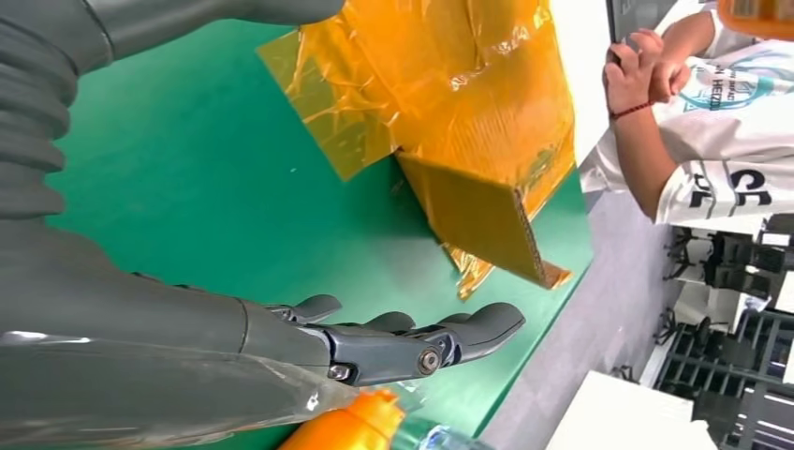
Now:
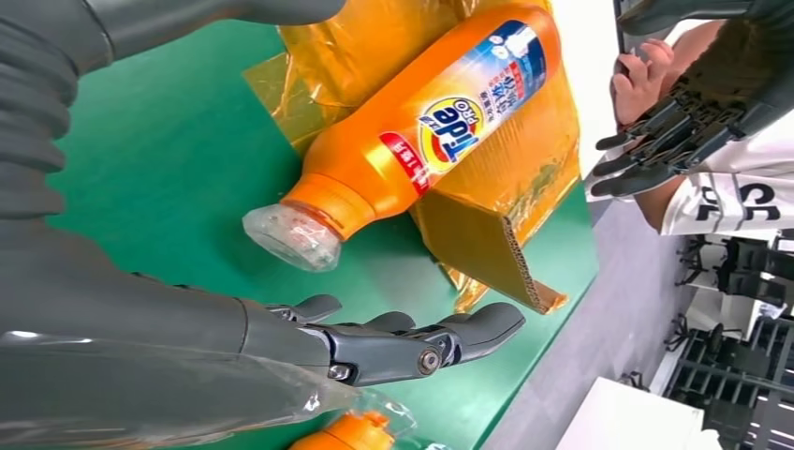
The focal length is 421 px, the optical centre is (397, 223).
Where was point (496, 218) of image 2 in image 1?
[507, 191]
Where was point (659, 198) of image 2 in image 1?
[653, 186]
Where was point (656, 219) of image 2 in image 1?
[650, 207]
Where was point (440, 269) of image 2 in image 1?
[444, 251]
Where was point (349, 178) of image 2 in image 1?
moved
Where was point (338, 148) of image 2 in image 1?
moved
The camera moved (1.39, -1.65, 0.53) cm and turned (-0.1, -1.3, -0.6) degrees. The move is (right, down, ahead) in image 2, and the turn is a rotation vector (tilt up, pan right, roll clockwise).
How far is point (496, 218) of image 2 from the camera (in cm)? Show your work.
Match in image 1: (507, 191)
Lens distortion: small
Corrected for the turn = (507, 191) rotated by (0.1, 1.3, 0.6) degrees = (518, 191)
Shift in y = 191 − 218 = -27 px
Pixels from centre = 191 − 223 = -32 px
Depth = (focal length × move down − pixels from centre × move ahead) / shift = (421 × (-1.65) − (-32) × 0.53) / (-27) = (-694.65 − (-16.96)) / (-27) = -677.69 / (-27) = 25.1 cm
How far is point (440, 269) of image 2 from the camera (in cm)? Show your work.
Match in image 1: (444, 251)
Lens distortion: small
Corrected for the turn = (444, 251) rotated by (0.1, 1.3, 0.6) degrees = (453, 251)
Shift in y = 251 − 269 = -18 px
Pixels from centre = 251 − 223 = 28 px
Depth = (focal length × move down − pixels from centre × move ahead) / shift = (421 × (-1.65) − 28 × 0.53) / (-18) = (-694.65 − 14.84) / (-18) = -709.49 / (-18) = 39.4 cm
